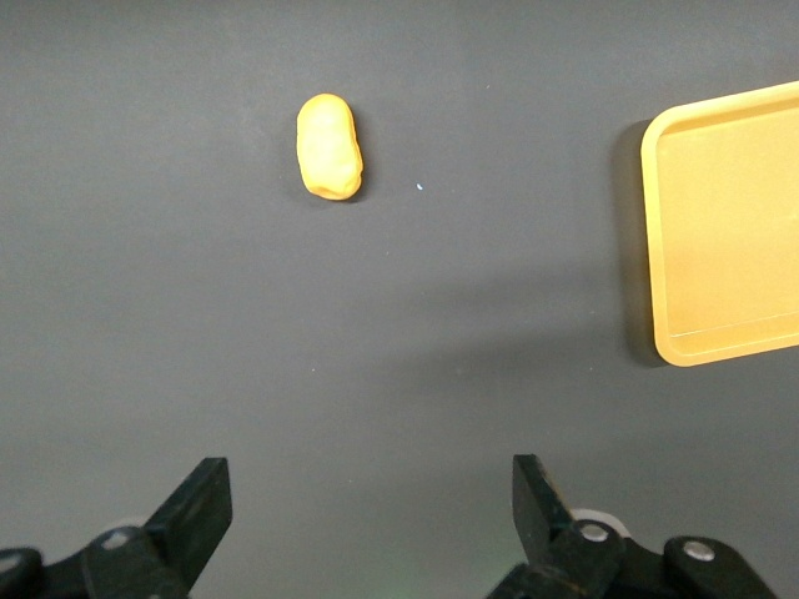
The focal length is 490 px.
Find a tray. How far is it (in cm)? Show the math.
Location: (729, 224)
Opposite edges: (719, 99), (719, 360)
Span in the image = 360 - 99 = 261 px
Real span ≈ 26.6 cm
Depth = focal length · real span / span in the image = 490 · 26.6 / 261 = 49.9 cm
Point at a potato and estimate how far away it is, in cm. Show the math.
Location: (330, 146)
Opposite edges: (316, 95), (338, 199)
Span in the image = √((338 - 316)² + (199 - 95)²) = 106 px
Real span ≈ 9.4 cm
Depth = focal length · real span / span in the image = 490 · 9.4 / 106 = 43.5 cm
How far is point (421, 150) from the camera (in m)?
0.48
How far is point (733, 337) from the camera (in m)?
0.53
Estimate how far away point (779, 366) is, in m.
0.55
